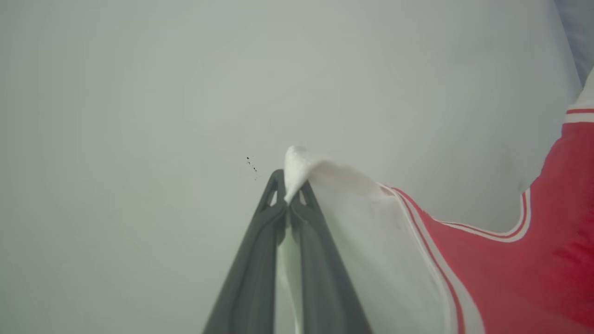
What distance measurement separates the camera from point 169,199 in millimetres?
426

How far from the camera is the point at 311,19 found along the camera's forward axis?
17.67 inches

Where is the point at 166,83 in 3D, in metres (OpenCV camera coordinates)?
(-0.233, -0.139, 0.407)

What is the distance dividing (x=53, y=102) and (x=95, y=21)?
0.159m

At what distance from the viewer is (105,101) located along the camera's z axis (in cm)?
38.8

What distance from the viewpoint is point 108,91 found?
1.275 ft

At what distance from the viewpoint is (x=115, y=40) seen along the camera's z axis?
385mm

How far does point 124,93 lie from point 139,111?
0.132 ft

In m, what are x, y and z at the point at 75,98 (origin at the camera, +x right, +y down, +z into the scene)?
(-0.380, -0.108, 0.377)

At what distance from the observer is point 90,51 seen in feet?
1.238

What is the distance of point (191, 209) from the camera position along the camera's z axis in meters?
0.436

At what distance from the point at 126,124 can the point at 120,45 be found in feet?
0.458

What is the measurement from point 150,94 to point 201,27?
155 millimetres

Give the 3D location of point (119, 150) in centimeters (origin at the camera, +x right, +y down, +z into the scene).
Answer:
(-31.5, -1.7, 39.8)

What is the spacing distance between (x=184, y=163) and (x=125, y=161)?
101mm

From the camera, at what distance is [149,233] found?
0.421 meters

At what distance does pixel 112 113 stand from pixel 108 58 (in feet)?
0.318

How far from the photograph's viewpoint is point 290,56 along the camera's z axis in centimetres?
45.1
